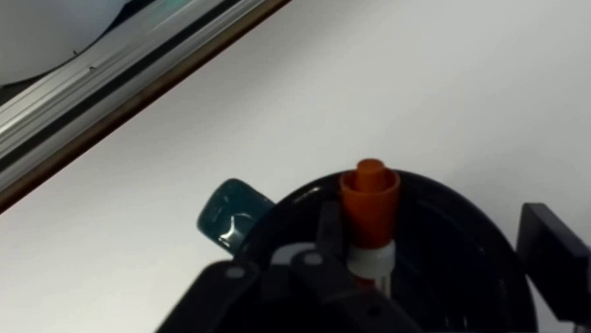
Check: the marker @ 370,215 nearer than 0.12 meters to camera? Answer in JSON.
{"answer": false}
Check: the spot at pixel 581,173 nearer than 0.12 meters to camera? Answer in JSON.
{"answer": false}
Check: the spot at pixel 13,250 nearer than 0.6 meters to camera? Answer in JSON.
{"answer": true}
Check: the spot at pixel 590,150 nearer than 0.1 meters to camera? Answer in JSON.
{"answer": false}
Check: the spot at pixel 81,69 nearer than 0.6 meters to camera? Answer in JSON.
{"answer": true}
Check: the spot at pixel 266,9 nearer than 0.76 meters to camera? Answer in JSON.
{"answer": true}
